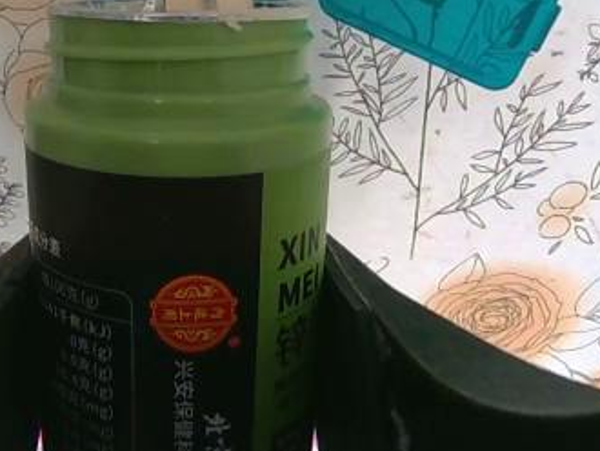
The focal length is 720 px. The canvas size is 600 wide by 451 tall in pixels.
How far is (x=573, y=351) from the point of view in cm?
23.8

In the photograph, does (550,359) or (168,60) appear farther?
(550,359)

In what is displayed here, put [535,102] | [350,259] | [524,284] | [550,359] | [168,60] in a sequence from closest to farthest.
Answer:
[168,60] → [350,259] → [535,102] → [524,284] → [550,359]

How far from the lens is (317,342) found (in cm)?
12.3

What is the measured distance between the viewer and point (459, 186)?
193 mm

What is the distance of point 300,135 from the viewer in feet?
0.325

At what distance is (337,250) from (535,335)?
0.122 meters

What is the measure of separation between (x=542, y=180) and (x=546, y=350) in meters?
0.066

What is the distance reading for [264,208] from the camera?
99mm

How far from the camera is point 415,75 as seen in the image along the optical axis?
17.1cm

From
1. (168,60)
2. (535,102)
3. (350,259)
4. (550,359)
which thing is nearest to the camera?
(168,60)

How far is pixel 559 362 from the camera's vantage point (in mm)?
241

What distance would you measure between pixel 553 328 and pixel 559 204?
0.048m

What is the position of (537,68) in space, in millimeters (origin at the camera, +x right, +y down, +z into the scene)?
(54, -37, 173)

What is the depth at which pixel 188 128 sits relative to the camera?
9.1 centimetres

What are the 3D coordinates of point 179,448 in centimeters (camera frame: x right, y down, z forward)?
(-1.8, 3.3, 10.7)

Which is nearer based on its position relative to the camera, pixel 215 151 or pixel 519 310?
pixel 215 151

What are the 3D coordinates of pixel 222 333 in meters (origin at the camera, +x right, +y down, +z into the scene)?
(-0.011, 0.015, 0.102)

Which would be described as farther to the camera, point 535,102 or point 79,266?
point 535,102

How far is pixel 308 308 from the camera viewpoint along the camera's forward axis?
0.374 feet

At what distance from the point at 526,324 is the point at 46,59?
6.23 inches

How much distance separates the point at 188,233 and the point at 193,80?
0.067 feet

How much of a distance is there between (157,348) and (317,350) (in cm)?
3.3
